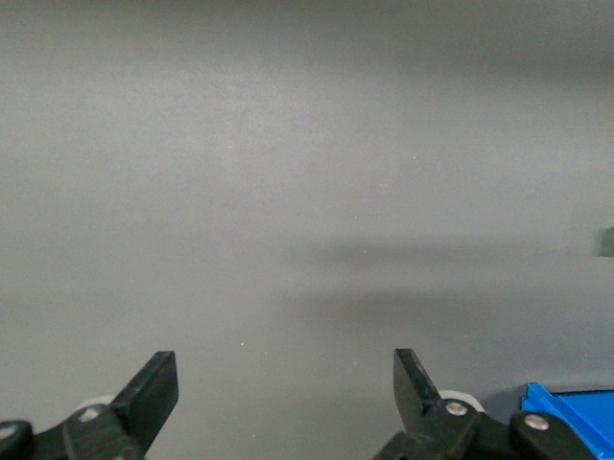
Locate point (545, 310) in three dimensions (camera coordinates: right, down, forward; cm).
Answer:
(32.5, 10.6, 50.9)

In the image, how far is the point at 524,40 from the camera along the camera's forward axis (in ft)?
1.48

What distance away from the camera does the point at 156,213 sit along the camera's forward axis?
0.48 metres

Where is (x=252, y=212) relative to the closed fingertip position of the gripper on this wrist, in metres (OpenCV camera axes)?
(-0.064, -0.091, 0.319)

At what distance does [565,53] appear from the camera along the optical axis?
1.486 ft

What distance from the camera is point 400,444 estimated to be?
8.5 cm

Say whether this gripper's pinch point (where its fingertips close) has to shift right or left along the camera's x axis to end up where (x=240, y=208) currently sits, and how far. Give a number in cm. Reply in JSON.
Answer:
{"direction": "left", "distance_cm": 8.0}

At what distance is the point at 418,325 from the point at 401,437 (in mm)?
447

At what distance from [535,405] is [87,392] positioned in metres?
0.63

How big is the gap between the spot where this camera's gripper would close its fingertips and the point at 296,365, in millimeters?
374

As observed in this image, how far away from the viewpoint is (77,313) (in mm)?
503

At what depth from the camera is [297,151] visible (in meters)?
0.47

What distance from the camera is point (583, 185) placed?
481mm

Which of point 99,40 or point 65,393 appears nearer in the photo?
point 99,40

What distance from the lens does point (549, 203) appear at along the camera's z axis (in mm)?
484

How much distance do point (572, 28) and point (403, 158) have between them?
0.829ft

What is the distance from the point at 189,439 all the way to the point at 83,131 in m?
0.45

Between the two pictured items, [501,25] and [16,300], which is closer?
[501,25]

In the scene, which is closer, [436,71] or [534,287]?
[436,71]

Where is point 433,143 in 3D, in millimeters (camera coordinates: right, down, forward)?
(156, -115, 470)

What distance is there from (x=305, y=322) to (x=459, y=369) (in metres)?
0.23

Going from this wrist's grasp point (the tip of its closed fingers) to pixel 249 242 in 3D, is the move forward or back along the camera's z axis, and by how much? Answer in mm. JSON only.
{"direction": "forward", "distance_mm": 325}

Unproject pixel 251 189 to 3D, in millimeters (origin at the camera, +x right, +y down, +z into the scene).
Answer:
(-75, -58, 478)

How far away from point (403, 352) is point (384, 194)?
0.35 m

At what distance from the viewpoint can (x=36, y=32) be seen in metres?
0.45
